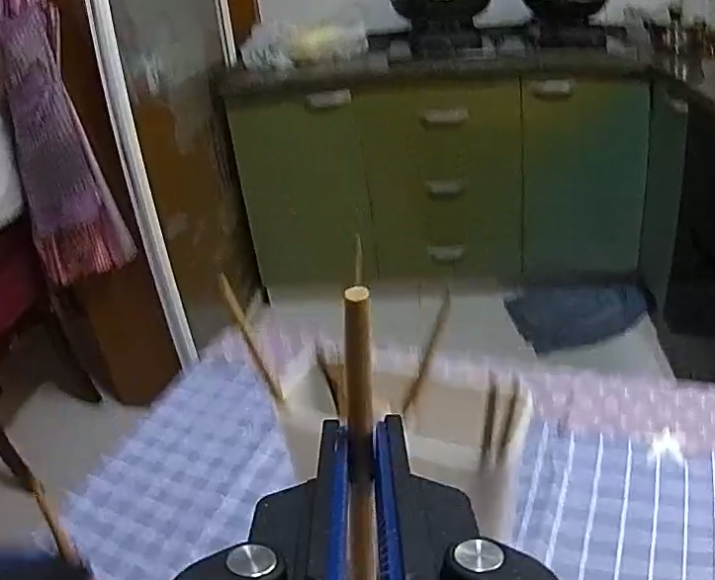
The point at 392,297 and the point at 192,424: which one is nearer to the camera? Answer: point at 192,424
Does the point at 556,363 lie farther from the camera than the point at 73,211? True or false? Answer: True
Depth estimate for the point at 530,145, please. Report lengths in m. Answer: 1.71
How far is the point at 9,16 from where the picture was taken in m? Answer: 1.07
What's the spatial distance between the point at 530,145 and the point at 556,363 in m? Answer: 0.64
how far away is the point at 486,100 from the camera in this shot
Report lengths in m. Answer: 1.66
